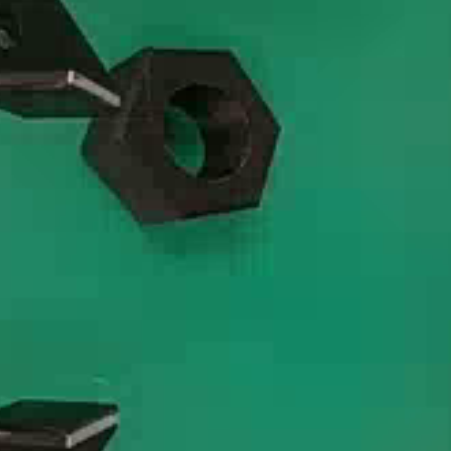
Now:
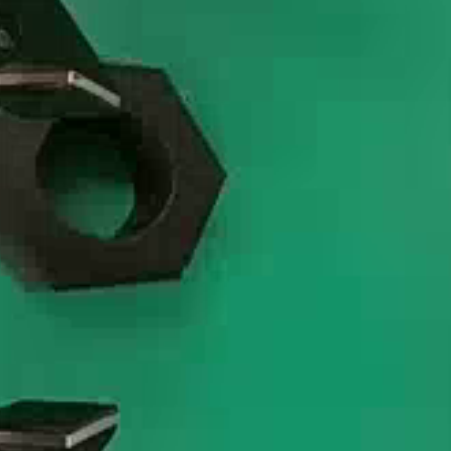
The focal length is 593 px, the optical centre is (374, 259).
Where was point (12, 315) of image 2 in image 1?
[131, 244]
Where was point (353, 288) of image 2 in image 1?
[362, 212]
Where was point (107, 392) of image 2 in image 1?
[199, 298]
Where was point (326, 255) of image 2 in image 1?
[340, 188]
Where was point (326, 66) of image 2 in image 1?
[329, 36]
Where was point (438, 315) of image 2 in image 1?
[425, 231]
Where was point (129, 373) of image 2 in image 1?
[213, 283]
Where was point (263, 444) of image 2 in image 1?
[308, 334]
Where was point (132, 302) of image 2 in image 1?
[209, 230]
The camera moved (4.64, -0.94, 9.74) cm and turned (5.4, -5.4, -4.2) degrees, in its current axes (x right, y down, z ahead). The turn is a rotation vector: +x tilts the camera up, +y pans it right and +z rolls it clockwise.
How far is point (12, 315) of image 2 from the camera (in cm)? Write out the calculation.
In image 1: (131, 244)
Lens distortion: too large to triangulate
Estimated depth ≈ 24.5 cm
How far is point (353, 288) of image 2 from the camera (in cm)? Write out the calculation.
In image 1: (362, 212)
Lens distortion: small
Corrected for the turn = (362, 212) rotated by (-5.4, 5.4, 4.2) degrees = (419, 269)
Parallax in x = 419 − 353 = 66 px
Pixels from centre = 419 − 374 = 45 px
Depth = (focal length × move right − pixels from centre × move ahead) ÷ parallax = (593 × 4.64 − 45 × 9.74) ÷ 66 = (2751.52 − 438.3) ÷ 66 = 2313.22 ÷ 66 = 35.0 cm
